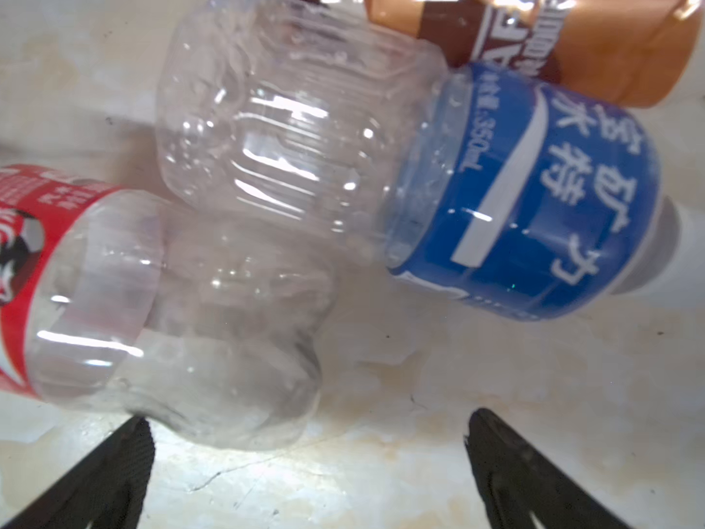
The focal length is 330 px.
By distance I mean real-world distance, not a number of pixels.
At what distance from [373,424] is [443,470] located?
33 millimetres

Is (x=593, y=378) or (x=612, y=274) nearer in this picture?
(x=612, y=274)

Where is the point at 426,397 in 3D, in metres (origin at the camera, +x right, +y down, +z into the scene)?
(0.028, 0.050, 0.141)

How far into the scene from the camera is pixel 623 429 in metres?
0.15

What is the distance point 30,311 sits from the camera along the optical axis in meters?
0.07

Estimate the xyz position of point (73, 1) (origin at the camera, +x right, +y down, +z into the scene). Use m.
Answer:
(-0.119, -0.106, 0.118)

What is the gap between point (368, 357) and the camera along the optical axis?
5.41 inches

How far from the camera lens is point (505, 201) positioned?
0.08 m

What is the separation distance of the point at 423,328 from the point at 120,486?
11.0 centimetres

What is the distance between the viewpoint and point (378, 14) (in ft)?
0.31

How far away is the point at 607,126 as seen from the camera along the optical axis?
8.4 centimetres

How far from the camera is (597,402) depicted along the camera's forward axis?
15.1 centimetres

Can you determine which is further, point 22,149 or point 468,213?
point 22,149

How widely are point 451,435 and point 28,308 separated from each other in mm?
146

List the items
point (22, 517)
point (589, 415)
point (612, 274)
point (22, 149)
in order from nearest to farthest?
point (22, 517), point (612, 274), point (22, 149), point (589, 415)

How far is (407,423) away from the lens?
140 millimetres

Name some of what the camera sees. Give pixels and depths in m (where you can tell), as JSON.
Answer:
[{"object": "blue-labelled bottle", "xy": [462, 192]}, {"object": "brown-labelled bottle", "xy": [538, 26], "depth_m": 0.093}]

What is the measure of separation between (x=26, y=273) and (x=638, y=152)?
143mm
